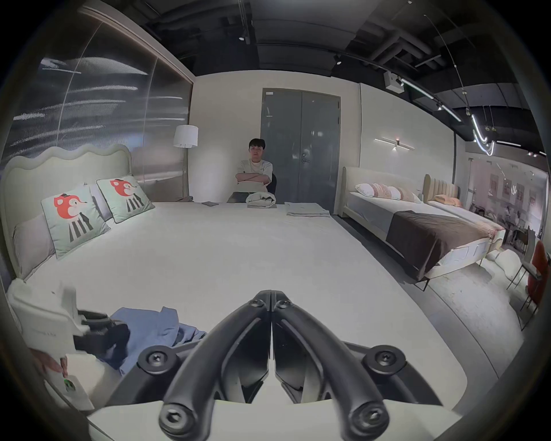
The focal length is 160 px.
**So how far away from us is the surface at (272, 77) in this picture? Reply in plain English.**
Estimated at 2.19m.

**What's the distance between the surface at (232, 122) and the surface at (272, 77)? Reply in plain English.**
My estimate is 1.15m.

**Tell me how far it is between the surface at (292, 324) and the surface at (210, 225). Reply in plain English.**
Somewhere around 0.84m.

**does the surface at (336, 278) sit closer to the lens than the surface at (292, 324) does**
no

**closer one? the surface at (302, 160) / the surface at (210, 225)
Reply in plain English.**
I'd say the surface at (210, 225).

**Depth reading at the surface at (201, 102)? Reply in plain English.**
2.28m, roughly.

